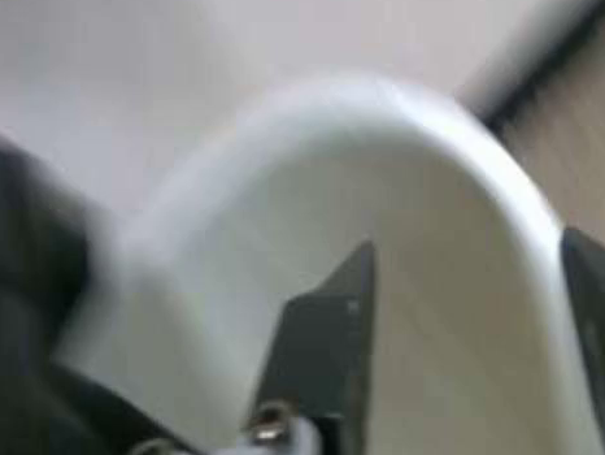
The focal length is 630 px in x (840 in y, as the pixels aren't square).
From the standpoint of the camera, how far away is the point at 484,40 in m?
0.557

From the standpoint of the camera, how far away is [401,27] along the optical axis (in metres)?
0.522

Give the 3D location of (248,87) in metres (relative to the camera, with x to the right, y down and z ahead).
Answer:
(-0.039, -0.081, 0.505)

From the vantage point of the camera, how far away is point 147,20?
45.8cm

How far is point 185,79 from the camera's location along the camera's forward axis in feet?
1.594

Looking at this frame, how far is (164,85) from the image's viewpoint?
48.2cm

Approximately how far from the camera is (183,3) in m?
0.460

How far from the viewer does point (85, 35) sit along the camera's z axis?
450 mm

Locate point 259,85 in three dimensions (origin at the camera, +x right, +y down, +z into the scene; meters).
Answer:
(-0.031, -0.083, 0.506)

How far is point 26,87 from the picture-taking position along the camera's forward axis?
1.491 ft

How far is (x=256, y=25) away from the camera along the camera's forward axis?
0.483 m

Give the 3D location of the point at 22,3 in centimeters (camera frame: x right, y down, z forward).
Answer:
(-17.0, -10.5, 43.0)
